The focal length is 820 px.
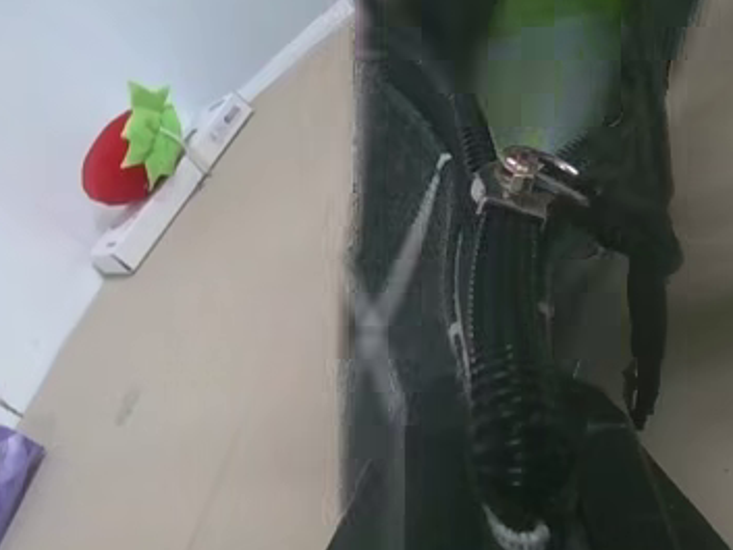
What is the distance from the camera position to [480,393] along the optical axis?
72mm

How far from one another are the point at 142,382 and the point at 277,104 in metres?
0.30

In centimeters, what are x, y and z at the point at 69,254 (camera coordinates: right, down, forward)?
(-26.4, -1.7, 75.3)

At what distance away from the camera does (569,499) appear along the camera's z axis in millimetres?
65

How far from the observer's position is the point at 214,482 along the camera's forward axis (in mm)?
306

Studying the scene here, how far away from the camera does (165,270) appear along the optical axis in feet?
2.03

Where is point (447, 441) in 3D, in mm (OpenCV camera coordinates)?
(7, 15, 71)

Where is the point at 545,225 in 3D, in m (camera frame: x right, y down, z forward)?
(0.019, -0.005, 0.088)

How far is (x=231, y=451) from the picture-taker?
0.31 meters

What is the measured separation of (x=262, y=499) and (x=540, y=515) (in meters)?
0.22

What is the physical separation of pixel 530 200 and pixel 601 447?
3.0 cm

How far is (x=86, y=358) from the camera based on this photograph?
24.67 inches

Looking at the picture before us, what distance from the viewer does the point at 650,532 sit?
0.06 metres

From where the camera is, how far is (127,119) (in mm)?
715

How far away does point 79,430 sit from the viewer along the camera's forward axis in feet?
1.65
